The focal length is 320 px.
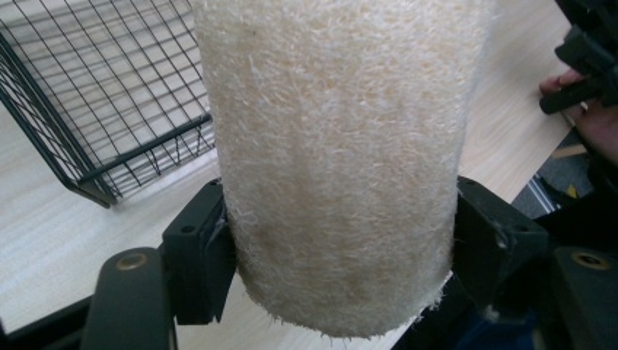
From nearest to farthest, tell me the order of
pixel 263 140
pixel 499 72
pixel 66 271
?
pixel 263 140
pixel 66 271
pixel 499 72

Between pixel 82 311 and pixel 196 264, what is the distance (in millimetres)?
21

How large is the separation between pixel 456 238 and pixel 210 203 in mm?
63

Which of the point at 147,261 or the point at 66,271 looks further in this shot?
the point at 66,271

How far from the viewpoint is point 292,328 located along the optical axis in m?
0.228

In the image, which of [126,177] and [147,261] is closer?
[147,261]

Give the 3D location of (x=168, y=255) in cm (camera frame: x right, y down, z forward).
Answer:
(-3.0, 1.7, 6.7)

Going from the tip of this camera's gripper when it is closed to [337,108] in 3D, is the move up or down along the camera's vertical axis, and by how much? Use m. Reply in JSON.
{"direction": "up", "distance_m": 0.017}

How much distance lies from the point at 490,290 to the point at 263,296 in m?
0.050

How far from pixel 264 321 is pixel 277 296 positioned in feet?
0.573

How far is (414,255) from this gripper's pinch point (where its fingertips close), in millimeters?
52

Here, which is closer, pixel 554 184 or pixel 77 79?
pixel 77 79

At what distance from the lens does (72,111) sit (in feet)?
0.672

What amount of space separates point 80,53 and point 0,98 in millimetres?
109

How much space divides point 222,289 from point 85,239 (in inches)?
6.55

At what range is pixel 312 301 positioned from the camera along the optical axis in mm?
64

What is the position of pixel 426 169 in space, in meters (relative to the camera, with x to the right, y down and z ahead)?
(0.020, -0.001, 0.055)

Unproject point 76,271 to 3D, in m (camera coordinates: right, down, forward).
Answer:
(-0.141, 0.058, 0.190)

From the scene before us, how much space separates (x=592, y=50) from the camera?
269 millimetres

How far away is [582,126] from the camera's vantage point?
364 mm

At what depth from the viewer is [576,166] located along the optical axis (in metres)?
1.180

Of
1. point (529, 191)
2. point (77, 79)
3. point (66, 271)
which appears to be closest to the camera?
point (66, 271)

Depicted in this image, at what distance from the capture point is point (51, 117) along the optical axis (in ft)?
0.652

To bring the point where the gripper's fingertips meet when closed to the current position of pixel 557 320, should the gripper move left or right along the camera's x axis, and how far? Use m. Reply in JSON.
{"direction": "right", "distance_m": 0.037}

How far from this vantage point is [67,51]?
212 millimetres

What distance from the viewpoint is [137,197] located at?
209 mm

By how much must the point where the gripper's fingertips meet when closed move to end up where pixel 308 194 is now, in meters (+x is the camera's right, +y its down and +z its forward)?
(-0.010, -0.004, -0.060)
